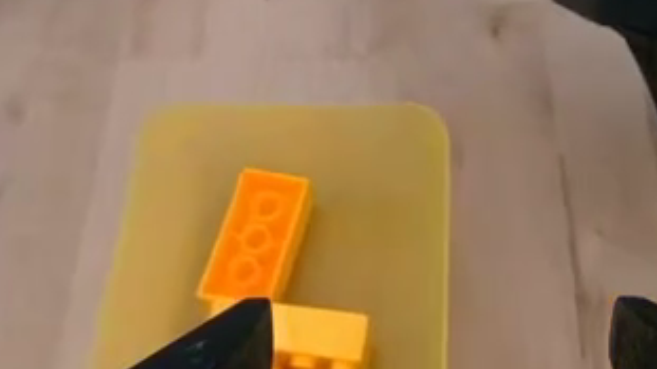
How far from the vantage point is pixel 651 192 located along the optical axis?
0.31 metres

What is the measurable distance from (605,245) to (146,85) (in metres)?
0.25

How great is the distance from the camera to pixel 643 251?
0.970ft

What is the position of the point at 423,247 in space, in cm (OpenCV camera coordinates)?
(4.4, 2.9, 31.0)

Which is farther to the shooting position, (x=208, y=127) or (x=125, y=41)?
(x=125, y=41)

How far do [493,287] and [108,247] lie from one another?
0.594 feet

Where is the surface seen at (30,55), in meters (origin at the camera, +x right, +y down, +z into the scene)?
(-0.164, -0.071, 0.394)

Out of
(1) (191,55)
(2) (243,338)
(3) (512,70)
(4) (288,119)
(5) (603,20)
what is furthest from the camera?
(1) (191,55)

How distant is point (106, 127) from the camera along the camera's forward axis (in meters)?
0.36

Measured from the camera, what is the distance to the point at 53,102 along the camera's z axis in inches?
14.85

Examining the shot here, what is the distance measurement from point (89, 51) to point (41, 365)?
174mm

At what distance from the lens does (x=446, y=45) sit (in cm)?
36.2

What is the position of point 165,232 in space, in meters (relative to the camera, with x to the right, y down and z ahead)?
(-0.071, 0.022, 0.305)

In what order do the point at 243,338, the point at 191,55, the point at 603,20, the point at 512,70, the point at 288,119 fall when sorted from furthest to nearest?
the point at 191,55
the point at 512,70
the point at 288,119
the point at 603,20
the point at 243,338

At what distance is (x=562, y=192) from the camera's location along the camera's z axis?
0.31 m

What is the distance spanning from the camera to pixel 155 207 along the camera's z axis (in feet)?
0.95

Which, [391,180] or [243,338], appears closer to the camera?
[243,338]

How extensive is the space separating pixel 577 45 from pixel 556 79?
2.5cm

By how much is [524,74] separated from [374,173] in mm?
102

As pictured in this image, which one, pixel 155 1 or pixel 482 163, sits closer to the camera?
pixel 482 163

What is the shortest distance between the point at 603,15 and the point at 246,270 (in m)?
0.17

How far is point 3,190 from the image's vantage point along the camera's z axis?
0.35 meters

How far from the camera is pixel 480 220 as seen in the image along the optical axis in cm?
31.3
